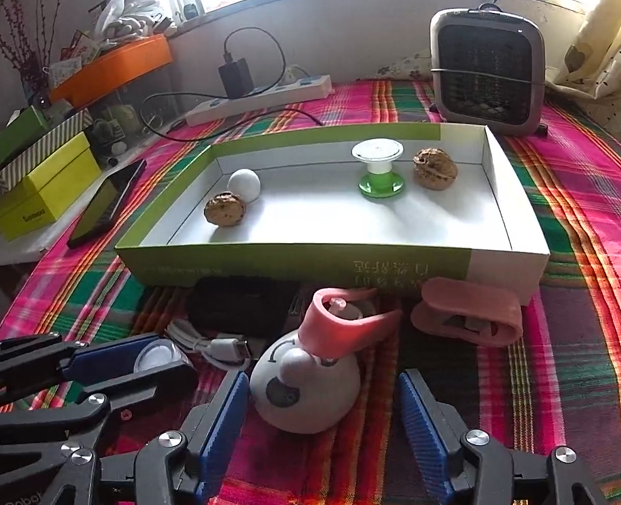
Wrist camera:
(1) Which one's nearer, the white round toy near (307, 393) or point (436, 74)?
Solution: white round toy near (307, 393)
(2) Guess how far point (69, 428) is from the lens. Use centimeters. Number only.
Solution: 7.3
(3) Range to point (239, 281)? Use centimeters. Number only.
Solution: 15.7
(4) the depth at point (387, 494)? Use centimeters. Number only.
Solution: 8.6
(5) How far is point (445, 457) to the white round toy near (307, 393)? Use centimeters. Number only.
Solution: 5.5
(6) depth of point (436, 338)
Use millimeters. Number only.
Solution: 130
